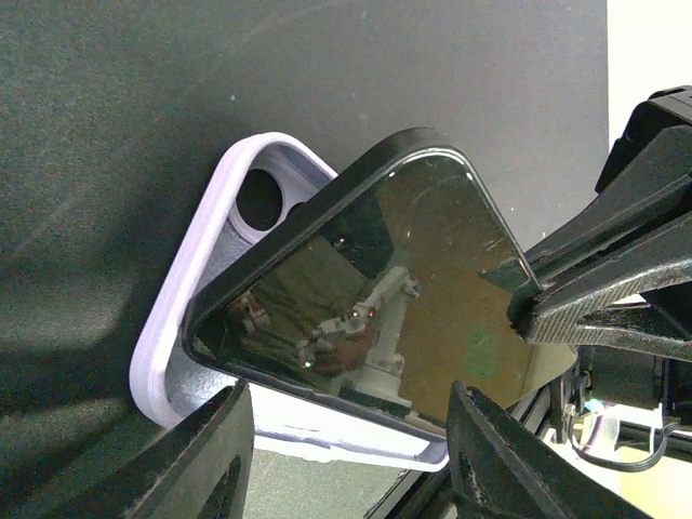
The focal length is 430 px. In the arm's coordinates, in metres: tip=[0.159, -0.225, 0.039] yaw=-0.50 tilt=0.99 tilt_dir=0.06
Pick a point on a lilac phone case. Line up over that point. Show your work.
Lilac phone case: at (178, 315)
Spot straight below the gripper: (318, 401)
Gap right in the picture ~ -0.027 m
Gap up in the picture ~ 0.022 m
Picture right, in the arm's axes = (cos(yaw), sin(yaw)) = (cos(-0.50), sin(-0.50)) = (0.878, -0.479)
Picture up, in the arm's axes = (-sin(yaw), cos(yaw)) = (0.479, 0.878)
Move = gap right * picture right + gap up * picture up = -0.027 * (0.878, -0.479) + 0.022 * (0.479, 0.878) = (-0.013, 0.032) m
Target = tip + move = (0.159, -0.225) + (-0.013, 0.032) = (0.146, -0.193) m
Length of the move = sqrt((-0.013)**2 + 0.032**2) = 0.035 m
Lined up before moving (within 0.02 m)? 0.035 >= 0.02, so no
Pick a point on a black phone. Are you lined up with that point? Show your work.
Black phone: at (378, 260)
Spot straight below the gripper: (318, 401)
Gap right in the picture ~ -0.005 m, after correcting for the viewing angle (in raw pixels, the point is right of the landing spot)
Gap up in the picture ~ 0.034 m
Picture right, in the arm's axes = (cos(yaw), sin(yaw)) = (cos(-0.50), sin(-0.50)) = (0.878, -0.479)
Picture up, in the arm's axes = (-sin(yaw), cos(yaw)) = (0.479, 0.878)
Move = gap right * picture right + gap up * picture up = -0.005 * (0.878, -0.479) + 0.034 * (0.479, 0.878) = (0.012, 0.032) m
Target = tip + move = (0.159, -0.225) + (0.012, 0.032) = (0.171, -0.193) m
Length of the move = sqrt(0.012**2 + 0.032**2) = 0.034 m
Lined up (within 0.02 m)? 0.034 >= 0.02, so no
